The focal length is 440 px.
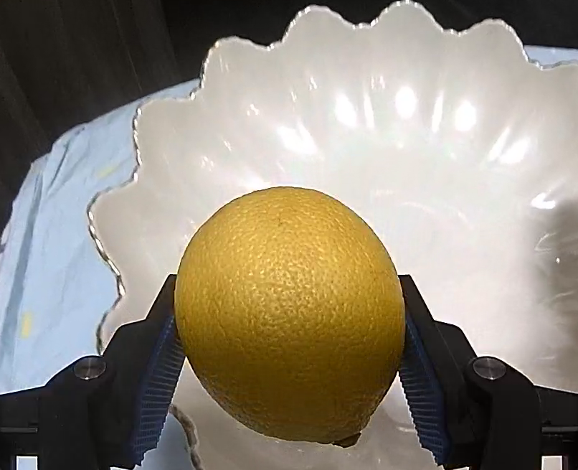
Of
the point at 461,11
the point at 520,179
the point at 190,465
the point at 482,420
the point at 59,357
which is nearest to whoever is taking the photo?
the point at 482,420

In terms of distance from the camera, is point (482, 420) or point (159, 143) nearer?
point (482, 420)

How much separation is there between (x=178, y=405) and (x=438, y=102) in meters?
0.225

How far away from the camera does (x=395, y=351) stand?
0.088 meters

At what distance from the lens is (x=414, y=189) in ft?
0.816

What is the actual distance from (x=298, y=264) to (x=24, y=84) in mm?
431

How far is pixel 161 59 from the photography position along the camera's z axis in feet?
1.871

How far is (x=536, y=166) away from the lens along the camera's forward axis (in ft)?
0.775

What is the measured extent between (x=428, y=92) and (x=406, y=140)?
0.113ft

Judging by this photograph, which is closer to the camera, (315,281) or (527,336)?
(315,281)

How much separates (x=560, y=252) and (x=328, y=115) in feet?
0.520

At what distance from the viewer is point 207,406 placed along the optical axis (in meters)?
0.153

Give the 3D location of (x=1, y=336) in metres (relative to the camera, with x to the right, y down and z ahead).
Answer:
(-0.159, 0.063, 0.204)

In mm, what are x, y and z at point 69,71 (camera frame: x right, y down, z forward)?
(-253, -180, 435)

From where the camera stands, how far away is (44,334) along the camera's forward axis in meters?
0.209

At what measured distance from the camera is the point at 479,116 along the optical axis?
25.1 centimetres

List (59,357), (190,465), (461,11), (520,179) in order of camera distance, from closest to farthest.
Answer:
(190,465), (59,357), (520,179), (461,11)

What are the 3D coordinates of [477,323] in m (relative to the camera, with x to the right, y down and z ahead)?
(0.092, 0.046, 0.201)

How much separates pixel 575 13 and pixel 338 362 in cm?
47.1

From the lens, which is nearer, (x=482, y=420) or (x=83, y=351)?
(x=482, y=420)

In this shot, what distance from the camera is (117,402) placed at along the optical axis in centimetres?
7.0

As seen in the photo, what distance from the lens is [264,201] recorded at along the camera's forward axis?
0.308ft

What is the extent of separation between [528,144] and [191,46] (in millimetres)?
464
